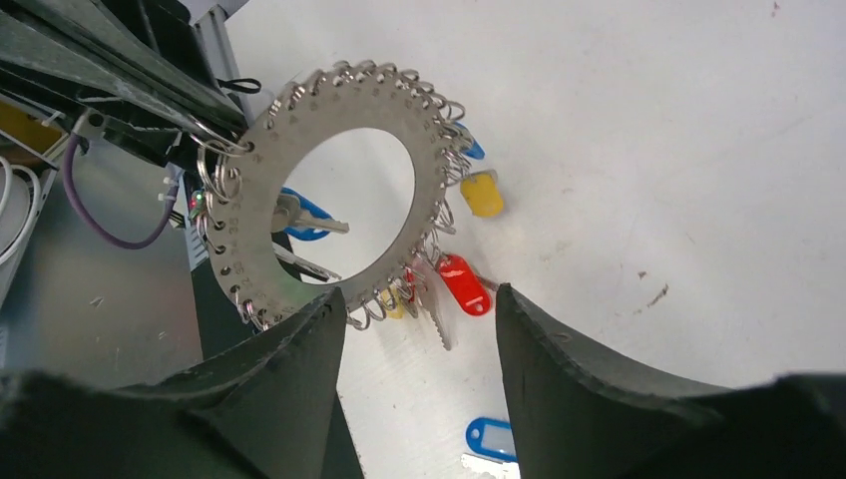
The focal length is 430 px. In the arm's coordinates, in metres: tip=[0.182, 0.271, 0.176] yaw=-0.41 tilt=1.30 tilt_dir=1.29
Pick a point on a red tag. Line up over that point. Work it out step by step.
Red tag: at (464, 284)
Going straight down, the gripper lands at: (526, 355)
Offset right in the picture ≈ -0.035 m
Offset up in the picture ≈ 0.049 m
Picture right, in the arm's axes = (cos(yaw), sin(yaw)) = (cos(-0.41), sin(-0.41)) = (0.917, -0.399)
Picture up, in the arm's axes = (-sin(yaw), cos(yaw)) = (0.399, 0.917)
Move = offset right · picture right + offset up · picture up = -0.035 · (0.917, -0.399) + 0.049 · (0.399, 0.917) = (-0.013, 0.059) m
Target = tip + move = (0.182, 0.271) + (-0.013, 0.059) = (0.169, 0.330) m
Length of the move = √((-0.013)² + 0.059²) = 0.060 m
Lined up before moving (within 0.02 m)? 0.060 ≥ 0.02, so no
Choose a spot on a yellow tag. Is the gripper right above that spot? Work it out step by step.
Yellow tag: at (482, 193)
Going straight down, the gripper lands at: (526, 355)
Offset right in the picture ≈ -0.015 m
Offset up in the picture ≈ 0.110 m
Picture right, in the arm's axes = (cos(yaw), sin(yaw)) = (cos(-0.41), sin(-0.41)) = (0.917, -0.399)
Picture up, in the arm's axes = (-sin(yaw), cos(yaw)) = (0.399, 0.917)
Move = offset right · picture right + offset up · picture up = -0.015 · (0.917, -0.399) + 0.110 · (0.399, 0.917) = (0.030, 0.107) m
Target = tip + move = (0.182, 0.271) + (0.030, 0.107) = (0.212, 0.378) m
Length of the move = √(0.030² + 0.107²) = 0.111 m
Lined up (within 0.02 m)? 0.111 ≥ 0.02, so no
